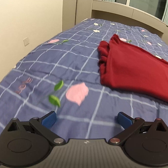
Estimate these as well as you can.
[INFO] depth to the wall at <15, 32>: 0.711 metres
[INFO] line length the wall at <15, 32> to the blue checked bedspread at <60, 62>: 0.955 metres
[INFO] depth of the blue checked bedspread at <60, 62>: 0.244 metres
[INFO] sensor-to-surface at <96, 122> distance: 0.139 metres
[INFO] depth to the dark red garment at <141, 68>: 0.223 metres
[INFO] the surface at <4, 96> distance from lens: 0.153 metres
[INFO] closer one (the surface at <40, 116>, the surface at <47, 133>): The surface at <47, 133>
